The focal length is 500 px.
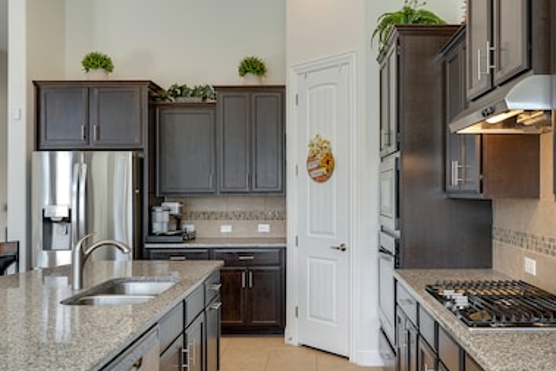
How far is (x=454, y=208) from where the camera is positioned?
3.10 meters

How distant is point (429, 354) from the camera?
7.22 feet

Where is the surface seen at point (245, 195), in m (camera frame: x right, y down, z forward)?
(-0.31, 0.11, 5.12)

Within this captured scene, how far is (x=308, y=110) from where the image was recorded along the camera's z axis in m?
4.37

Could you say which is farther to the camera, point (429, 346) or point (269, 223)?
point (269, 223)

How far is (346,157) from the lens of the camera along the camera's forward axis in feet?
13.3

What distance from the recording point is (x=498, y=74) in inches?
75.2

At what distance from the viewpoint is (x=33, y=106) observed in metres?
4.90

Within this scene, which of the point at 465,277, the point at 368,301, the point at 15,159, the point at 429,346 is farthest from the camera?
the point at 15,159

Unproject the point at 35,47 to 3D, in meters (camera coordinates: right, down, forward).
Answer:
(-2.27, -1.30, 4.98)

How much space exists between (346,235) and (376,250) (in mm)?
269

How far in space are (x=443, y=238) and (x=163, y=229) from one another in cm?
291

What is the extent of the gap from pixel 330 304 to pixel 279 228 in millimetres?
1408

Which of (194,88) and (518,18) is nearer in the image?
(518,18)

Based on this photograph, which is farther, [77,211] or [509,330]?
[77,211]

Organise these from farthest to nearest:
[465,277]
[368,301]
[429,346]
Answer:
[368,301], [465,277], [429,346]

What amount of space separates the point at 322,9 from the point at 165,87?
6.90 feet

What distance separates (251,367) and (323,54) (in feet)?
8.62

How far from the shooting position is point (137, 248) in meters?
4.76

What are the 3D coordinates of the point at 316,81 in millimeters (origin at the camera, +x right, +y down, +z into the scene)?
(341, -905, 4324)

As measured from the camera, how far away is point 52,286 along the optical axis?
254 centimetres

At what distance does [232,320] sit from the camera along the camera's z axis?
4779mm

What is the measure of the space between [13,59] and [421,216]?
13.0ft
